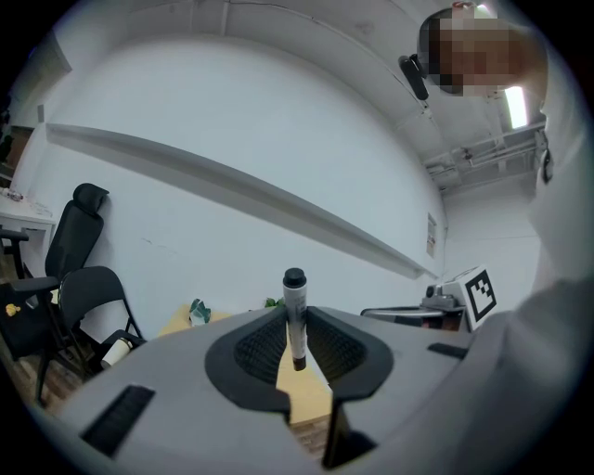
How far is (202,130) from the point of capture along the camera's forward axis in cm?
55.6

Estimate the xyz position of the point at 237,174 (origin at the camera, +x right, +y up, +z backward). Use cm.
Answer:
(-32.2, 33.4, -67.7)

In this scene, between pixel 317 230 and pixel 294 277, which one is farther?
pixel 317 230

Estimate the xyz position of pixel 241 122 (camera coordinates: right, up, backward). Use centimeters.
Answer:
(-32.0, 65.9, -64.0)

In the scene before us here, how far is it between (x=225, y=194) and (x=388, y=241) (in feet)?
4.122

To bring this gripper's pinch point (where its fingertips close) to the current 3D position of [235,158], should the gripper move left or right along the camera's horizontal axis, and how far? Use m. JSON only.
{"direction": "left", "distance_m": 0.325}

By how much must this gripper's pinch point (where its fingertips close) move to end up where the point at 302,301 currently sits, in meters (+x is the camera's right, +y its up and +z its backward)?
(-0.004, 0.004, 0.007)

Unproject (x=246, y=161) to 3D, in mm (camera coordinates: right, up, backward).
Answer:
(-263, 389, -646)

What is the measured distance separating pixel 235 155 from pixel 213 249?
51.7 centimetres

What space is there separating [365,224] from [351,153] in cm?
56.1

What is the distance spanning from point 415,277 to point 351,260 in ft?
4.418

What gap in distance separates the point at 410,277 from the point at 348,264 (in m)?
1.200

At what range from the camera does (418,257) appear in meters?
1.311

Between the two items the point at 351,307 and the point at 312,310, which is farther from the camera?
the point at 351,307

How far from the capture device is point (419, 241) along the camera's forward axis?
1.331 meters

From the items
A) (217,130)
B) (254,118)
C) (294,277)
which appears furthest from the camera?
(254,118)

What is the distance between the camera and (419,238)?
1346 mm

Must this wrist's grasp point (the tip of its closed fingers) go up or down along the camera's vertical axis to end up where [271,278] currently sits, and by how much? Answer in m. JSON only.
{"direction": "down", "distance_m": 0.201}

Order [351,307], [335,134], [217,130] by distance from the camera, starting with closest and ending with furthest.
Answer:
[217,130]
[335,134]
[351,307]

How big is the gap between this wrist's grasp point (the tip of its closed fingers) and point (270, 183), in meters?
0.687

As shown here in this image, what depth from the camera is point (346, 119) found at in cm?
97.4

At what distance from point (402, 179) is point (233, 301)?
1.877m

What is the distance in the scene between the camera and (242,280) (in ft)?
2.508

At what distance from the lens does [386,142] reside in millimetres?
1197

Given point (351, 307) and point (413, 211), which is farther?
point (413, 211)

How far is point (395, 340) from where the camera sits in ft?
0.159

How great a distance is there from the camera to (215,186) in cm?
72.9
